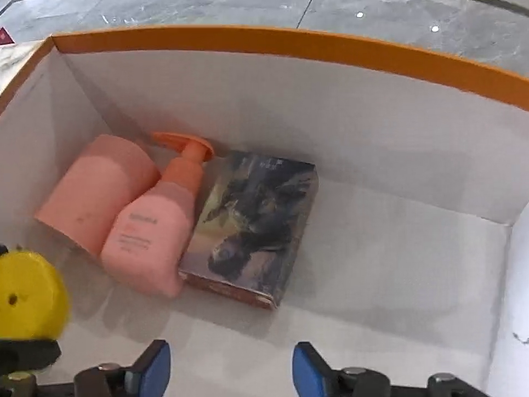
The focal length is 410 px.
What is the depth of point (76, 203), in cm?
22.5
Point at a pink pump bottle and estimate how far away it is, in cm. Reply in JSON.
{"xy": [149, 236], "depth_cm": 21.8}
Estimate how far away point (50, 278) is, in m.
0.174
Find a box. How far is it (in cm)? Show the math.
Location: (244, 243)
Edge pixels: (202, 209), (300, 240)
Apparent size = √((300 - 202)² + (240 - 209)²) = 103 px
Real size ≈ 5.8 cm
Distance = focal length · real size / apparent size = 410 · 5.8 / 103 = 23.1 cm
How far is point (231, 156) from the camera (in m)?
0.248
